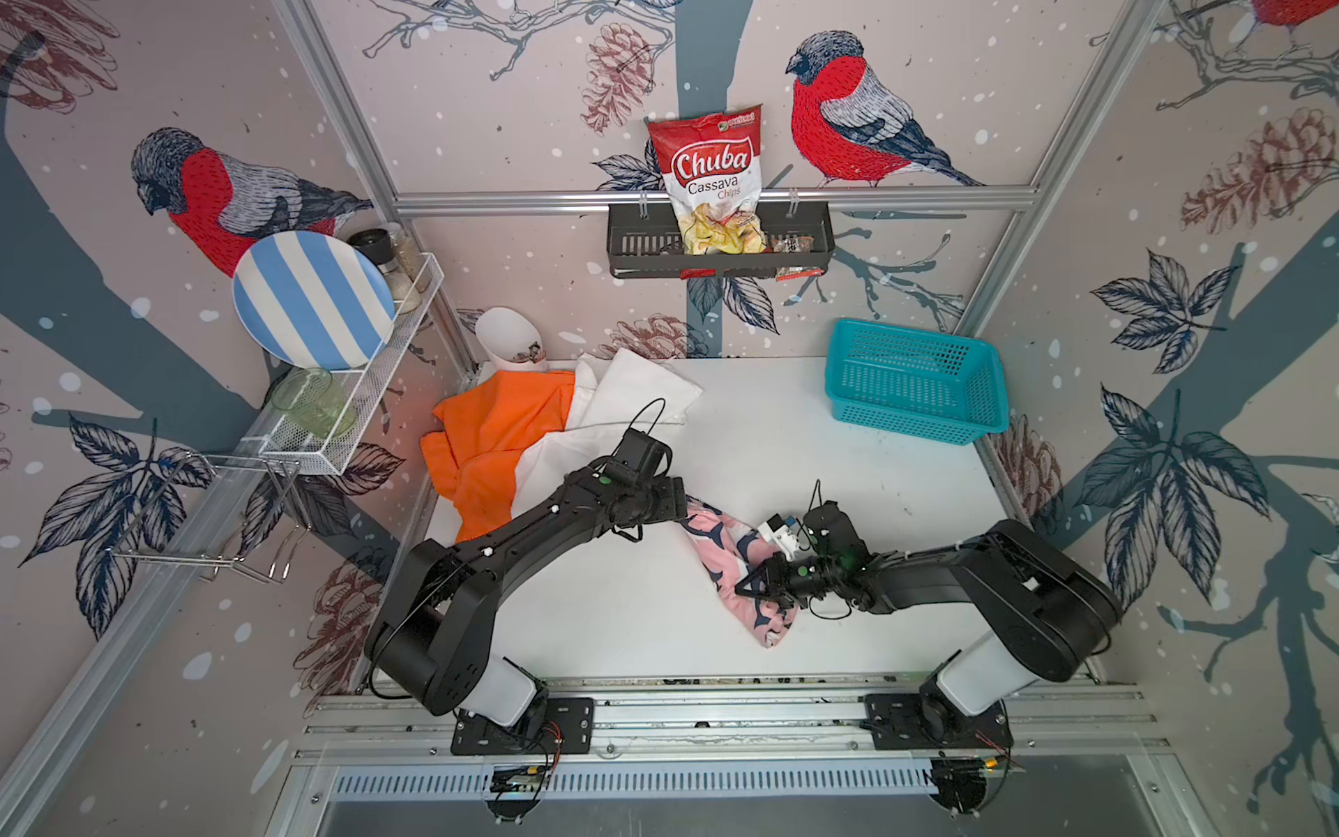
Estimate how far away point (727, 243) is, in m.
0.875
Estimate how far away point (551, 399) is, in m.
1.095
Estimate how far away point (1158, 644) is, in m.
0.746
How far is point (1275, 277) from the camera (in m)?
0.585
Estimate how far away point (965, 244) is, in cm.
107.8
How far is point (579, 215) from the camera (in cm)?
101.3
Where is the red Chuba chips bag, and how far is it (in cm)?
(713, 184), 82.9 cm
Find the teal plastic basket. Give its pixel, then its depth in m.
(942, 389), 1.174 m
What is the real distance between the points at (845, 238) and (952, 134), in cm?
25.1
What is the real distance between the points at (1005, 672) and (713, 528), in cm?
44.7
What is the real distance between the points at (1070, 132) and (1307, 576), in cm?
70.7
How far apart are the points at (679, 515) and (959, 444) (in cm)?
64.3
